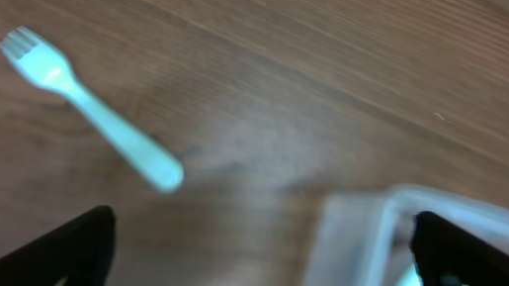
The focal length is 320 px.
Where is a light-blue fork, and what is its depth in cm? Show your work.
Position in the image: (41, 62)
Opposite edges: (8, 36), (181, 180)
Apparent size = √((181 − 8)² + (180 − 36)²) = 225 px
Real size ≈ 16.1 cm
Depth = focal length × real size / apparent size = 320 × 16.1 / 225 = 22.9 cm
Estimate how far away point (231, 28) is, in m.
0.270
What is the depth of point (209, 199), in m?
0.244
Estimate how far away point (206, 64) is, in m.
0.259
